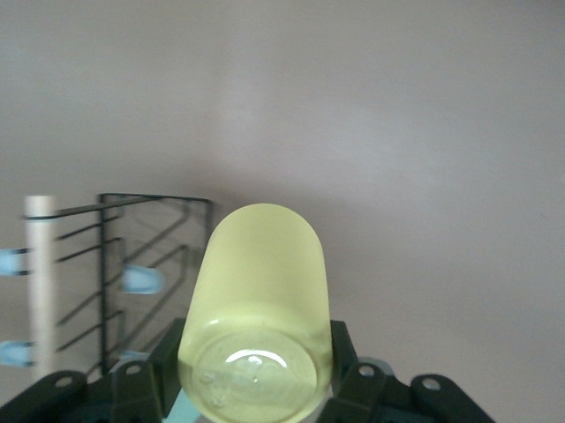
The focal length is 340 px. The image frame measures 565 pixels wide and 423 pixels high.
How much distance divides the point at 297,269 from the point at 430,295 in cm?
28.4

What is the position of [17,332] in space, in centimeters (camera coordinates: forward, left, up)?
(42.8, 33.9, -15.2)

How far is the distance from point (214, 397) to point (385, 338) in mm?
306

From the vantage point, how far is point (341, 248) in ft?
1.254

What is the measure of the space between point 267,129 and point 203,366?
0.941ft

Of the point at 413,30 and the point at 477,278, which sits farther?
the point at 477,278

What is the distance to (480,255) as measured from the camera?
1.214 feet

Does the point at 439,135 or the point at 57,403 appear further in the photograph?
the point at 439,135

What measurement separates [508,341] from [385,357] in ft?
0.451

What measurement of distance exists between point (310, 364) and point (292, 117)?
29.0 centimetres

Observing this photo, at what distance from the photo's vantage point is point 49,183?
0.401 metres

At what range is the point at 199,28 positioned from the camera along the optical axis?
36.5 cm

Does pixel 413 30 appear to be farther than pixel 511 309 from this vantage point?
No

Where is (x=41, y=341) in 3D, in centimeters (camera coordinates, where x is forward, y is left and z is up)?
(23.2, 16.7, -8.8)

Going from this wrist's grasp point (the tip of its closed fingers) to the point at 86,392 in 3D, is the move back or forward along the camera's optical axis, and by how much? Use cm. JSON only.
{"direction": "back", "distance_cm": 5.6}

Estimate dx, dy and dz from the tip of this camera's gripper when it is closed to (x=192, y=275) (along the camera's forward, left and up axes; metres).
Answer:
(0.237, 0.098, -0.014)

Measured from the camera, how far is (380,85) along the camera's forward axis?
0.357 m

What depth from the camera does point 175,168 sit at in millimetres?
386

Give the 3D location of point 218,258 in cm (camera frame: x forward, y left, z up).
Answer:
(15.7, 3.0, -2.1)

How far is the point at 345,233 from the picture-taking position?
380mm

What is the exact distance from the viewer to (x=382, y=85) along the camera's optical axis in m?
0.357

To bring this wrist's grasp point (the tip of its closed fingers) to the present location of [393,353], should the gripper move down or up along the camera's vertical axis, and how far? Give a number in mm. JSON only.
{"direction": "down", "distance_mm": 103}

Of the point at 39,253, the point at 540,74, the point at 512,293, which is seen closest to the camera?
the point at 39,253

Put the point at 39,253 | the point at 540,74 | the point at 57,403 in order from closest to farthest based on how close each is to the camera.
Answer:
the point at 57,403 < the point at 39,253 < the point at 540,74

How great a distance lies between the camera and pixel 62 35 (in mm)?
378

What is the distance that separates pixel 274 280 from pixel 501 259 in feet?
1.092

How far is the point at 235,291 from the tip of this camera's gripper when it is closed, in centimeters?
4.3
